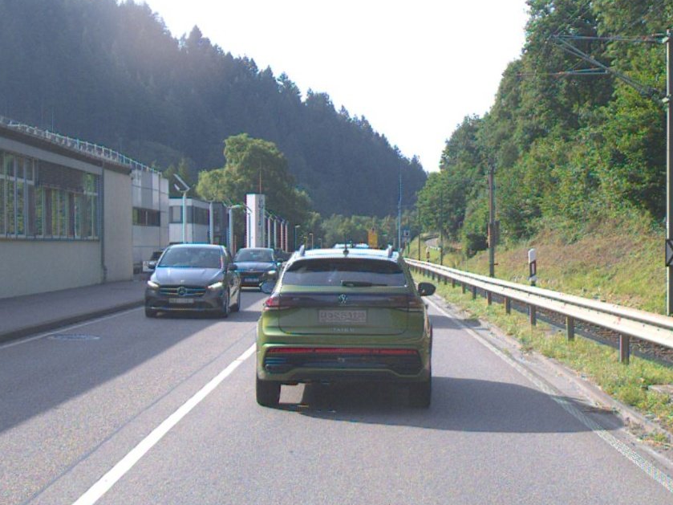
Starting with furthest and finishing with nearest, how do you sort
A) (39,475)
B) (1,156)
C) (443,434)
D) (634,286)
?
(634,286) > (1,156) > (443,434) > (39,475)

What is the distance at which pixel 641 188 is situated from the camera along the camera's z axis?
60348 millimetres

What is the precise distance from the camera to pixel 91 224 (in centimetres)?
4421

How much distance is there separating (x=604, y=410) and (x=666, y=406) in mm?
1013

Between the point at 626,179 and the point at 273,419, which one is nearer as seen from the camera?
the point at 273,419

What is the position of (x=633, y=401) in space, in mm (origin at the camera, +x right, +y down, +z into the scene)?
(2890, 1387, 12530)

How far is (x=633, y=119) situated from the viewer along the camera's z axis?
5984cm

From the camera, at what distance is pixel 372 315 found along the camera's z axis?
11733 millimetres

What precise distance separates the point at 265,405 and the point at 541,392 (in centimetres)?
343

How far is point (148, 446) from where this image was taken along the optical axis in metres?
9.99

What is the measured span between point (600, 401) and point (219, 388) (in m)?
4.12

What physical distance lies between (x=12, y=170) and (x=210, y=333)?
12.8 metres

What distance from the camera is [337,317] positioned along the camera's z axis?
11.8 meters

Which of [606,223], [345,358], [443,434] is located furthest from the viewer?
[606,223]

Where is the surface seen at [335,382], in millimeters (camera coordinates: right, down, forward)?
(-8, 1120, 11744)

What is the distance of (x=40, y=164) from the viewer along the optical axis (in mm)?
36530

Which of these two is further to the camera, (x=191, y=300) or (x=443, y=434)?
(x=191, y=300)

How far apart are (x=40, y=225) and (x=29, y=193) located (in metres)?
1.56

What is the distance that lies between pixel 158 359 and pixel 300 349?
666 centimetres

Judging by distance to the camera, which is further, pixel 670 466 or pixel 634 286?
pixel 634 286

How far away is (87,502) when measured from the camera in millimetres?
7920

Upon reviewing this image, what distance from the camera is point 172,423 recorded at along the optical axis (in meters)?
11.3

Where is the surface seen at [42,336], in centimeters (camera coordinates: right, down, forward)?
(-491, 135, 2191)
